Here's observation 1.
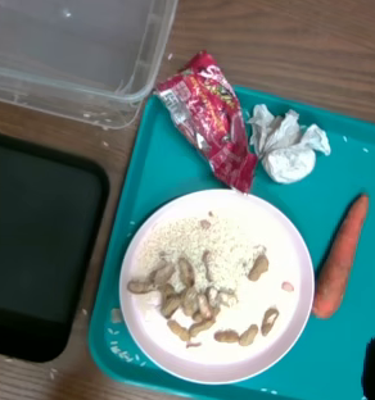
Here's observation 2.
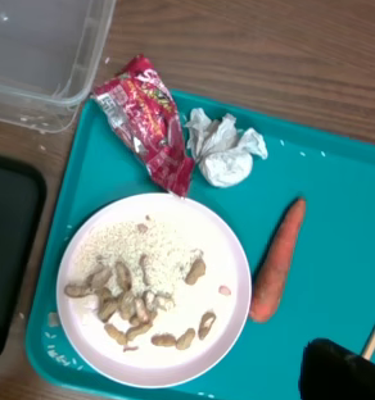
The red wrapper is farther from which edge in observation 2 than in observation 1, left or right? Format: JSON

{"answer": "right"}

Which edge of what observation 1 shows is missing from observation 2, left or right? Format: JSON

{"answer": "left"}

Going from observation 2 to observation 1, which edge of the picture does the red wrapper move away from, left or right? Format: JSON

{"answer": "left"}

